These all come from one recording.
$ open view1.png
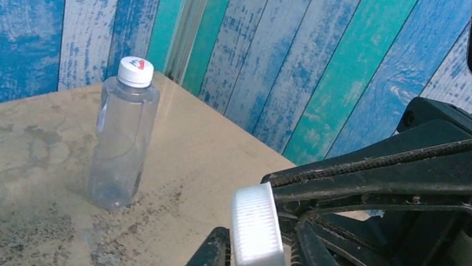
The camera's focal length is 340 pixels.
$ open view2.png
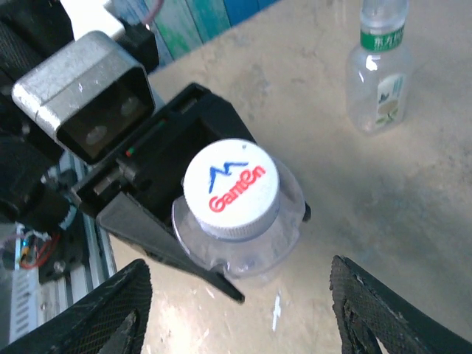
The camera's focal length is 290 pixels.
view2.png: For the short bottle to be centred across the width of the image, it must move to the left.
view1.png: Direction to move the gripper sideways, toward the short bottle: left.
